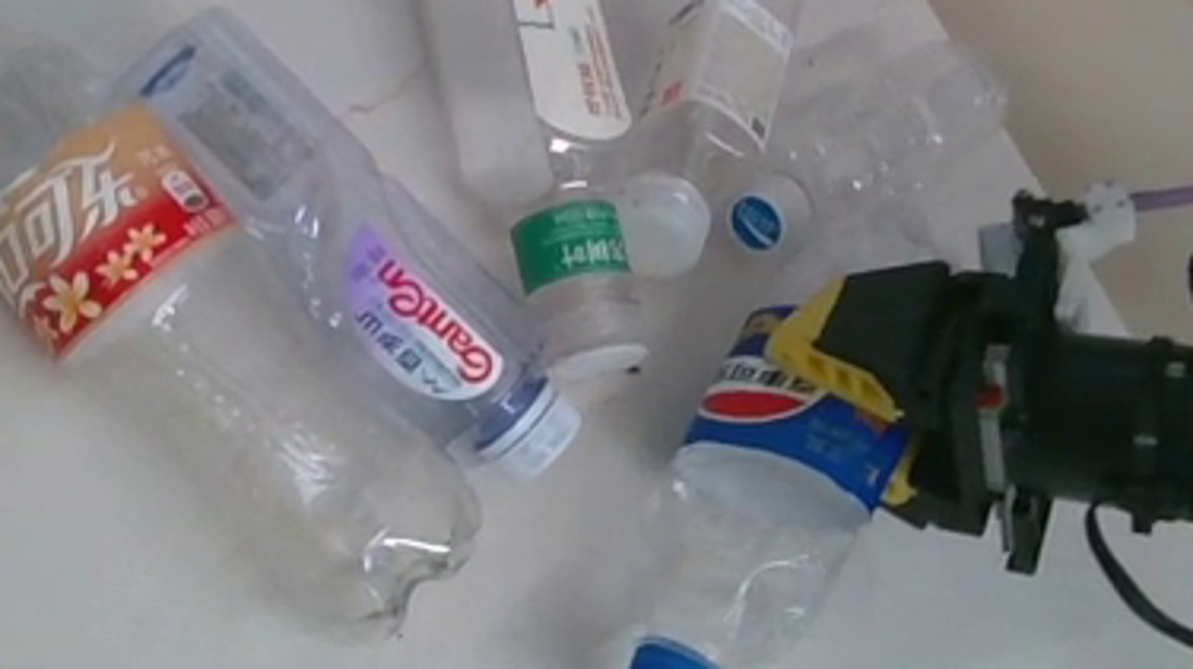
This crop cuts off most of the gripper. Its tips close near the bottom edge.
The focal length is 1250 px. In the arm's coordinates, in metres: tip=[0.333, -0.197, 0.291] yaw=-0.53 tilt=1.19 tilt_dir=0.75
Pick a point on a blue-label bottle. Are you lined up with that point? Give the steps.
Blue-label bottle: pixel (785, 458)
Where the gripper would land, going straight down: below the image
Gap right in the image ≈ 0.221 m
Gap up in the image ≈ 0.156 m
Image right, in the arm's axes = (cos(yaw), sin(yaw)) = (cos(-0.53), sin(-0.53)) = (0.863, -0.506)
Image up, in the arm's axes = (-sin(yaw), cos(yaw)) = (0.506, 0.863)
Move = gap right × image right + gap up × image up = 0.221 × (0.863, -0.506) + 0.156 × (0.506, 0.863) = (0.270, 0.023) m
Goal = tip + move = (0.333, -0.197) + (0.270, 0.023) = (0.603, -0.174) m
Distance to move = √(0.270² + 0.023²) = 0.271 m
Lined up (within 0.02 m)? 0.271 ≥ 0.02, so no
